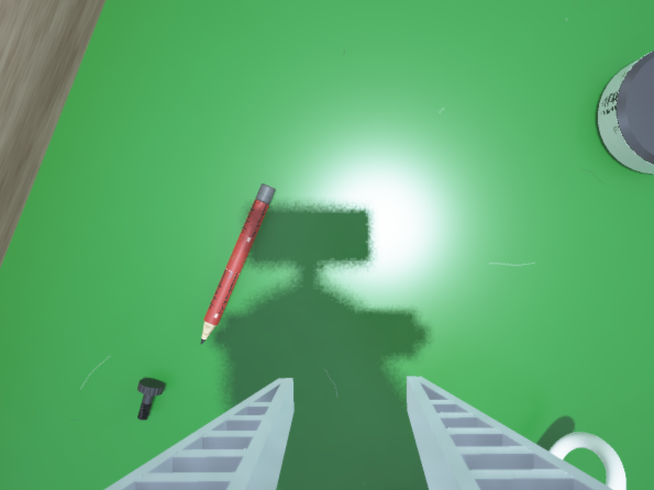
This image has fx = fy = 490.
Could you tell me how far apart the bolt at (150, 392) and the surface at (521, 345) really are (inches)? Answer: Just about 11.1 in.
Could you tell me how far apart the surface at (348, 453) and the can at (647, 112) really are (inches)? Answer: Just about 12.8 in.
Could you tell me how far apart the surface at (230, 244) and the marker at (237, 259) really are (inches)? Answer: Just about 0.7 in.
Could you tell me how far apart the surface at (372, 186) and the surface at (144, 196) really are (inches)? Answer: Just about 7.0 in.
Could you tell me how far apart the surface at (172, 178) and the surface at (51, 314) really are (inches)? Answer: Just about 5.7 in.
